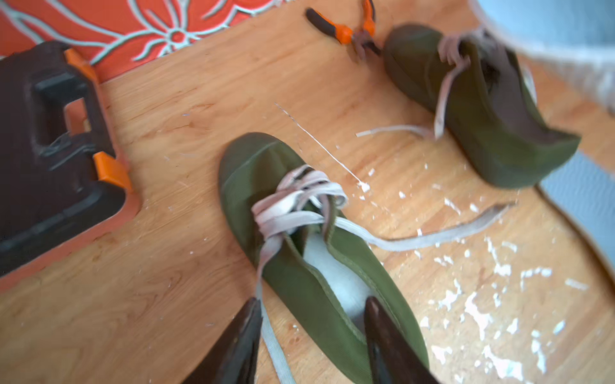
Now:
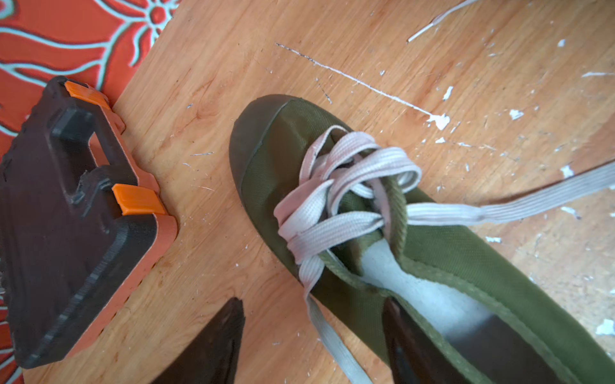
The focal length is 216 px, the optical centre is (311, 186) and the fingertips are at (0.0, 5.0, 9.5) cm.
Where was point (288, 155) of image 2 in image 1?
[270, 173]
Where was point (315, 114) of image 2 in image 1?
[294, 155]
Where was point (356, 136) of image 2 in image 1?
[320, 172]
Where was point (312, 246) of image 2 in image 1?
[281, 225]
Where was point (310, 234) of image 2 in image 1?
[281, 219]
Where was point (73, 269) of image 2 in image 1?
[19, 213]
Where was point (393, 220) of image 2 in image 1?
[329, 219]
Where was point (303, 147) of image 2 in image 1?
[283, 171]
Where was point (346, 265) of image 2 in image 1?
[296, 245]
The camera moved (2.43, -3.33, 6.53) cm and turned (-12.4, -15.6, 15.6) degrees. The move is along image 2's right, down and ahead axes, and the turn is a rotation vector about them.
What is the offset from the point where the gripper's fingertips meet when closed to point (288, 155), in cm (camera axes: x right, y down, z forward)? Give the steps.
Same point in image 1: (270, 173)
Lens distortion: small
Corrected for the turn = (270, 173) rotated by (12.4, 15.6, -15.6) degrees = (320, 129)
Shift in x = 320 - 288 = 32 px
Pixels from centre = 320 - 311 = 9 px
Depth = (focal length * move right - pixels from centre * move ahead) / shift = (216 * 2.43 - 9 * 6.53) / 32 = (524.88 - 58.77) / 32 = 466.11 / 32 = 14.6 cm
Right of the camera = (x - centre x) * depth / focal length = (288 - 311) * 14.6 / 216 = -1.6 cm
Down from the camera = (y - centre y) * depth / focal length = (155 - 186) * 14.6 / 216 = -2.1 cm
Offset = (right, down, depth) - fingertips = (-1.6, -2.1, 14.6) - (0.0, 5.0, 9.5) = (-1.6, -7.1, 5.1) cm
Between the fingers? no
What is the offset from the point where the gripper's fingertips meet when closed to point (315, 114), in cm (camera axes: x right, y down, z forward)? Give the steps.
Same point in image 1: (294, 155)
Lens distortion: small
Corrected for the turn = (294, 155) rotated by (12.4, 15.6, -15.6) degrees = (339, 103)
Shift in x = 339 - 315 = 24 px
Pixels from centre = 339 - 311 = 28 px
Depth = (focal length * move right - pixels from centre * move ahead) / shift = (216 * 2.43 - 28 * 6.53) / 24 = (524.88 - 182.84) / 24 = 342.04 / 24 = 14.3 cm
Right of the camera ~ 0.3 cm
Down from the camera ~ -4.4 cm
Offset = (right, down, depth) - fingertips = (0.3, -4.4, 14.3) - (0.0, 5.0, 9.5) = (0.3, -9.4, 4.8) cm
Between the fingers? no
